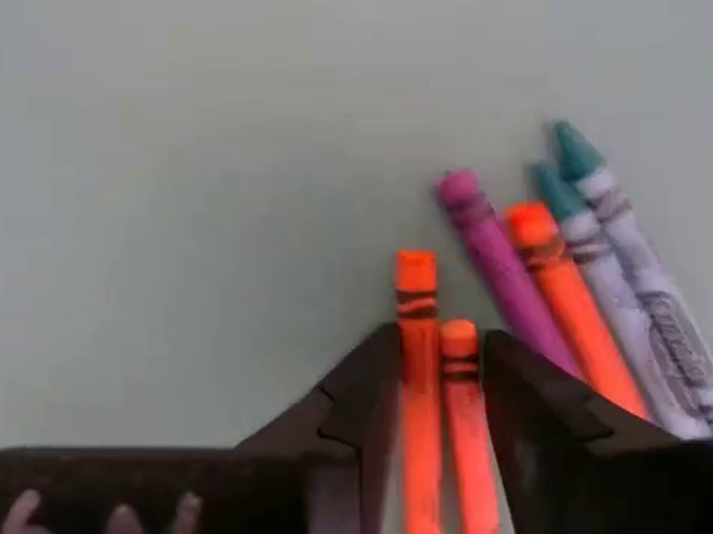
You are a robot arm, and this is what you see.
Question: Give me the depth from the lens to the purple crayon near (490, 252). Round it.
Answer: 10 cm.

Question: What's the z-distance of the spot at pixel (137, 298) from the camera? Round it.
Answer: 10 cm.

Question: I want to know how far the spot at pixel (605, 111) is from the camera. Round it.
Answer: 11 cm.

